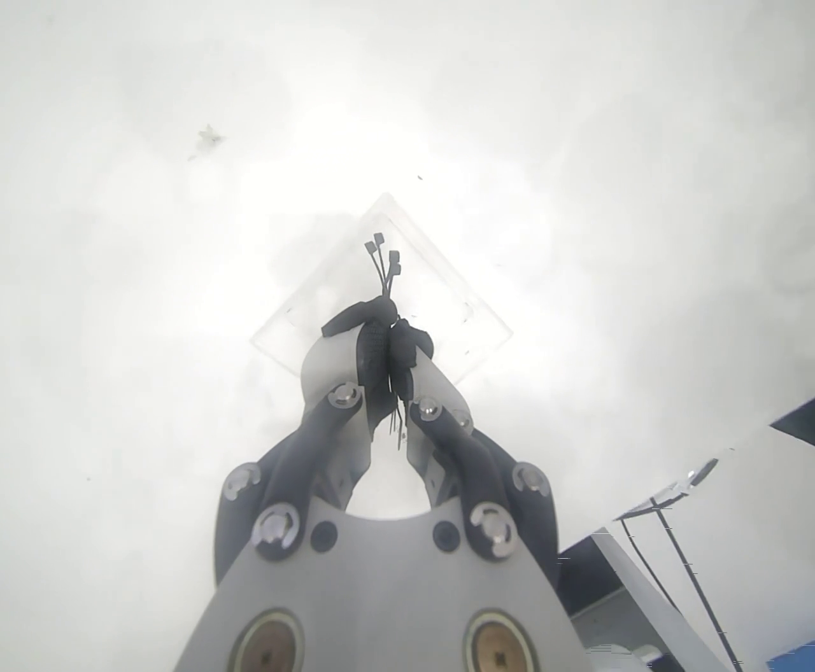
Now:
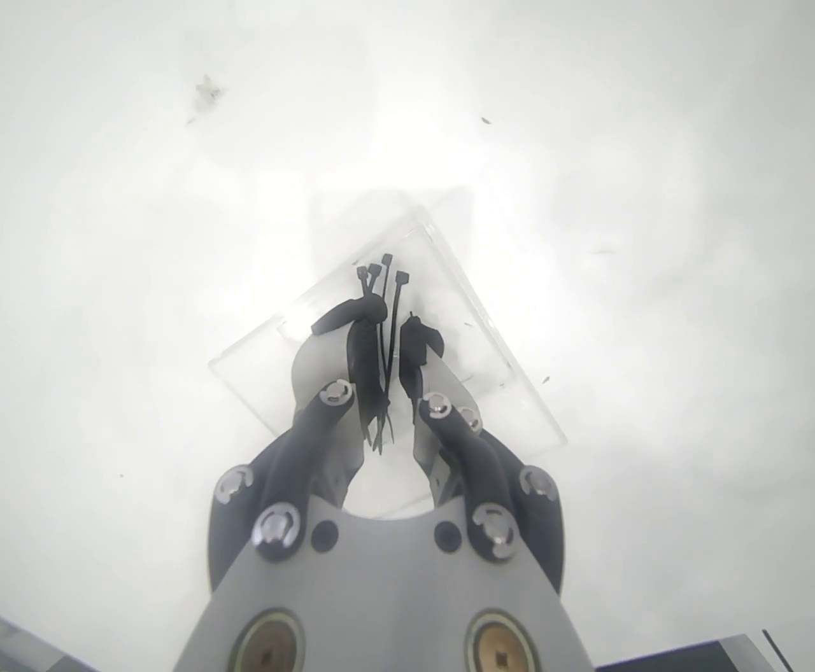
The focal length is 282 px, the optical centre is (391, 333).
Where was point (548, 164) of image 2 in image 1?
[459, 207]
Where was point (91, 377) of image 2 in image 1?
[65, 378]
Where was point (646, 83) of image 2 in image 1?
[511, 163]
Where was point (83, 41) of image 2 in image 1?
[93, 85]
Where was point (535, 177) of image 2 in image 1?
[452, 215]
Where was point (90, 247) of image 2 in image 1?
[80, 256]
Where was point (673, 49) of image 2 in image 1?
[523, 146]
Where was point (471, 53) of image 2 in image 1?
[408, 134]
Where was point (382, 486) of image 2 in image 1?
hidden
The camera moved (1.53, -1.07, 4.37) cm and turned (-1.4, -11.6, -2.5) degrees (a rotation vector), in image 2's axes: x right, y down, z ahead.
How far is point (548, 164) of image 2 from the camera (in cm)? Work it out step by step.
Match in image 1: (459, 207)
Lens distortion: small
Without the rotation = (459, 207) rotated by (1.4, 11.6, 2.5) degrees = (531, 193)
Disparity in y = 193 − 164 = 29 px
Pixels from centre = 193 − 333 = -140 px
Depth = (focal length × move down − pixels from centre × move ahead) / disparity = (282 × (-1.07) − (-140) × 4.37) / 29 = (-301.74 − (-611.8)) / 29 = 310.06 / 29 = 10.7 cm
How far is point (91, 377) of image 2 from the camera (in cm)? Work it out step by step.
Match in image 1: (65, 378)
Lens distortion: small
Without the rotation = (65, 378) rotated by (1.4, 11.6, 2.5) degrees = (174, 353)
Disparity in x = 174 − 91 = 83 px
Pixels from centre = 174 − 391 = -217 px
Depth = (focal length × move right − pixels from centre × move ahead) / disparity = (282 × 1.53 − (-217) × 4.37) / 83 = (431.46 − (-948.29)) / 83 = 1379.75 / 83 = 16.6 cm
